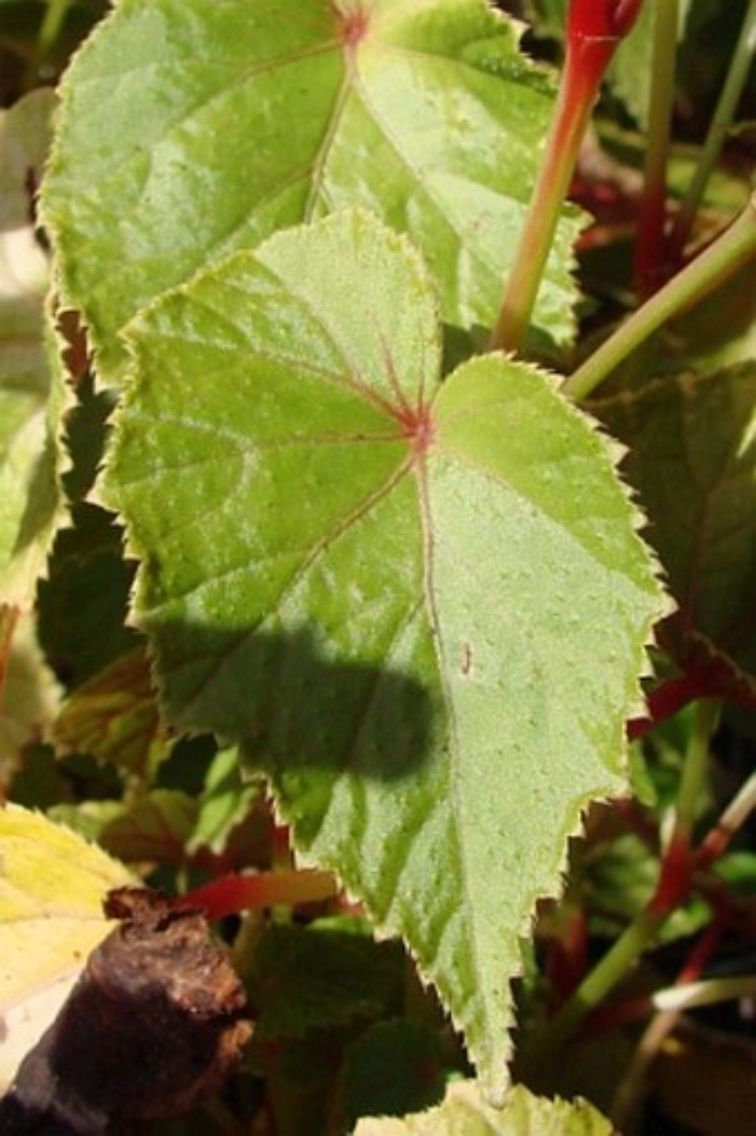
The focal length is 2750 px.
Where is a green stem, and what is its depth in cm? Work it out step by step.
Pixel: (654, 910)
Edges: (539, 1061), (717, 705)
Apparent size = sqrt((717 - 539)^2 + (1061 - 705)^2) = 398 px
Physical size ≈ 6.8 cm
Depth = focal length * physical size / apparent size = 2750 * 6.8 / 398 = 47.0 cm
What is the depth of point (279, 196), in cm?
43.2
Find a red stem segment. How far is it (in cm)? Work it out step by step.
Pixel: (259, 892)
Edges: (176, 903), (334, 883)
Apparent size = sqrt((334 - 176)^2 + (903 - 883)^2) = 159 px
Physical size ≈ 2.5 cm
Depth = focal length * physical size / apparent size = 2750 * 2.5 / 159 = 43.2 cm
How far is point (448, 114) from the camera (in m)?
0.44
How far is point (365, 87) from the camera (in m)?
0.44
